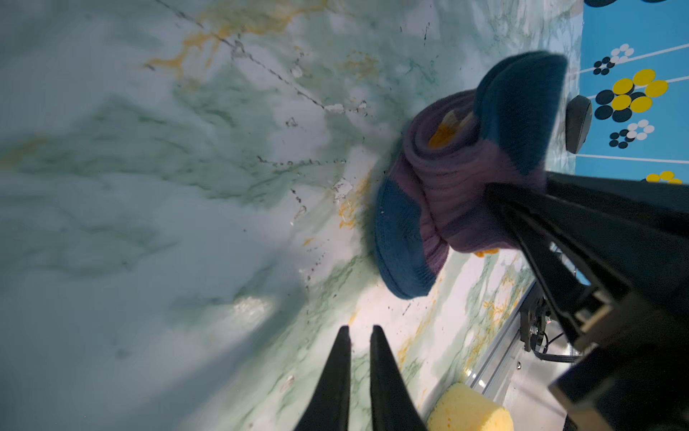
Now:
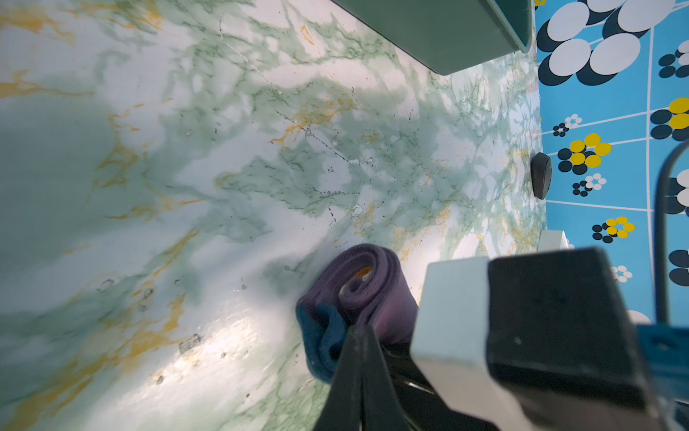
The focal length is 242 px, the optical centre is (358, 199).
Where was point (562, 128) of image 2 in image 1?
[606, 64]
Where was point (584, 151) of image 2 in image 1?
[630, 92]
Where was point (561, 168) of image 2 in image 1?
[598, 115]
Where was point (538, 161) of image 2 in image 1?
[576, 107]
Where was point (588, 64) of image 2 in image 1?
out of view
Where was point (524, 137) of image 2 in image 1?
hidden
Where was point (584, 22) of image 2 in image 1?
out of view
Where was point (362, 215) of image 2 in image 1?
[352, 195]
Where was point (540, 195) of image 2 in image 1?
[574, 148]
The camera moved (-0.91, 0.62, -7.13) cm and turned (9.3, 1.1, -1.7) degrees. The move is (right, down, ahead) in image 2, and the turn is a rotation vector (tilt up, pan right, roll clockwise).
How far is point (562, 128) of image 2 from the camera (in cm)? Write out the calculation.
Same point in image 1: (606, 64)
Lens distortion: small, but non-square pixels can throw off triangulation
Depth by eye ≈ 61.2 cm
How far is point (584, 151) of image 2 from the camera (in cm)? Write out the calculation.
Same point in image 1: (630, 92)
Lens distortion: small, but non-square pixels can throw off triangulation
Depth by eye ≈ 58.8 cm
